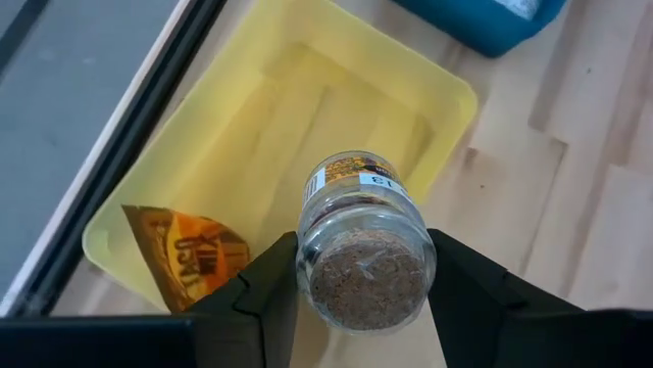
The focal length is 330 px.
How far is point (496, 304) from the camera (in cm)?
6.2
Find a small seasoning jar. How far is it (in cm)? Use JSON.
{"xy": [365, 255], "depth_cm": 7.9}
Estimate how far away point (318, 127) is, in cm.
31.0
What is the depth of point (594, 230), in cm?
30.3
